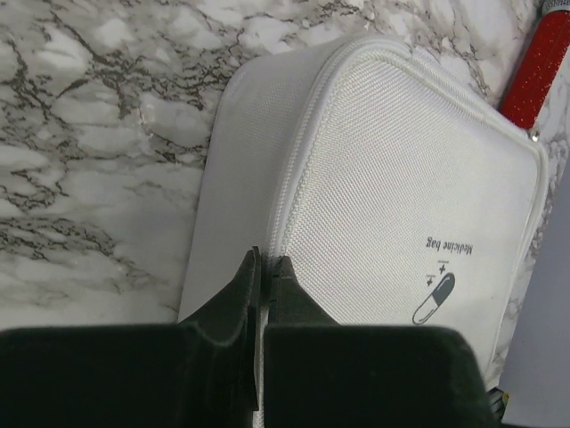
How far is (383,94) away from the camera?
15.4 centimetres

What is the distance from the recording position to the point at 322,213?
0.488 ft

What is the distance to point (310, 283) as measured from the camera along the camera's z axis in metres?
0.154

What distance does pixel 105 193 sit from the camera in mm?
177

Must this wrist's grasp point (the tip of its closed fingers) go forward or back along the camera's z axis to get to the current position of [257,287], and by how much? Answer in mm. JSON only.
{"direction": "back", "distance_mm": 45}

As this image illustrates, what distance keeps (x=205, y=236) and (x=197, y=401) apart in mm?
154

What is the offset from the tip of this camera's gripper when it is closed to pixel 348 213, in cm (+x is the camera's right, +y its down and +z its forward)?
(3.4, -2.1, 0.9)

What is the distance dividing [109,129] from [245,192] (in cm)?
7.5

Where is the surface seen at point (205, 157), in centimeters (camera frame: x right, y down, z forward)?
(-4.8, -3.6, 20.5)

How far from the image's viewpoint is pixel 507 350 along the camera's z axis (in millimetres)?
685

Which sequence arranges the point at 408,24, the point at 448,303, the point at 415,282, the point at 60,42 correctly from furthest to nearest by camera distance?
the point at 408,24
the point at 448,303
the point at 415,282
the point at 60,42

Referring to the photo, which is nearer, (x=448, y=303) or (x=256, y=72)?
(x=256, y=72)

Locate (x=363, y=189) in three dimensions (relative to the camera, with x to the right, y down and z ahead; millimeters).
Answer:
(35, -13, 160)

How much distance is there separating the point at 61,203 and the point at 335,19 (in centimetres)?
20.5

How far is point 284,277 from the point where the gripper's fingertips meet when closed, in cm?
4.1

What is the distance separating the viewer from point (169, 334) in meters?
0.034

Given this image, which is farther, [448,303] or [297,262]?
[448,303]

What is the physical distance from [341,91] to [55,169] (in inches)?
5.30

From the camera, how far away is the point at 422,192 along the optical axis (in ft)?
0.614

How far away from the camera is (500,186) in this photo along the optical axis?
23.8 centimetres

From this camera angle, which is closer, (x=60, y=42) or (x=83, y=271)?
(x=60, y=42)

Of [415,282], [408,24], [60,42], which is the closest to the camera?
[60,42]

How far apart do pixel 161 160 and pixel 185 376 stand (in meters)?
0.169

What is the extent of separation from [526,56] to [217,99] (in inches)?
15.64

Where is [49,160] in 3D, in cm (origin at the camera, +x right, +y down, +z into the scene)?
(-10.9, -2.6, 15.9)

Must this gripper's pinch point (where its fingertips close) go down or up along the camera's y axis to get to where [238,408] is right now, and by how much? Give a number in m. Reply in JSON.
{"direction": "down", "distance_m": 0.018}

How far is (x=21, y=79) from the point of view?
14.6cm
